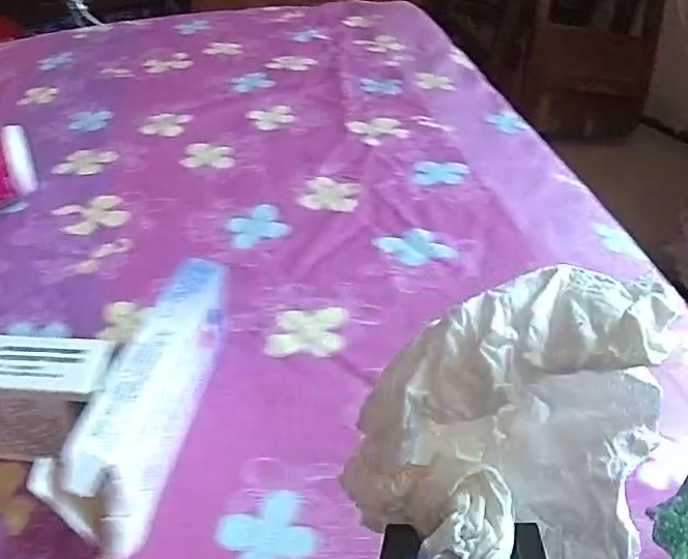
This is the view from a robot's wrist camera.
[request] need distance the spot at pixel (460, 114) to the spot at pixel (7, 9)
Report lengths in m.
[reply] Around 1.241 m
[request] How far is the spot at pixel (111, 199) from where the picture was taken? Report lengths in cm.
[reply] Around 39.2 cm
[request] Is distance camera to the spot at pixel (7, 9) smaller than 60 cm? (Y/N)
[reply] N
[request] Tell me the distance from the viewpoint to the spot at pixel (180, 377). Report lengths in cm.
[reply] Around 25.0 cm
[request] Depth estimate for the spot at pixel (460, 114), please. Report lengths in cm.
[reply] Around 51.6 cm
